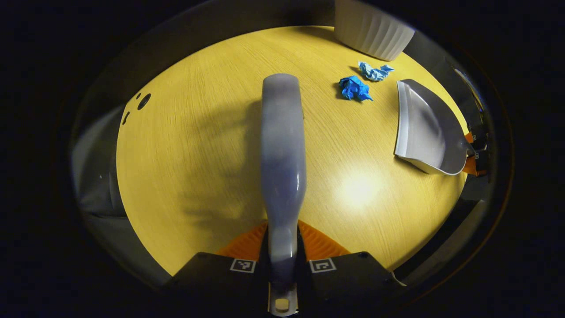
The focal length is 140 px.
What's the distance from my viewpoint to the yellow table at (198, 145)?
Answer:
175 mm
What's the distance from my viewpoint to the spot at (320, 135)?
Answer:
171 mm
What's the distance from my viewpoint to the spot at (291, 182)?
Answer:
103 mm
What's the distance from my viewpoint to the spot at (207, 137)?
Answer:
177 mm
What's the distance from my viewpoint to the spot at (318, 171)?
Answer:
164 mm
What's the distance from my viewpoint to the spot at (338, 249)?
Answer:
81 mm
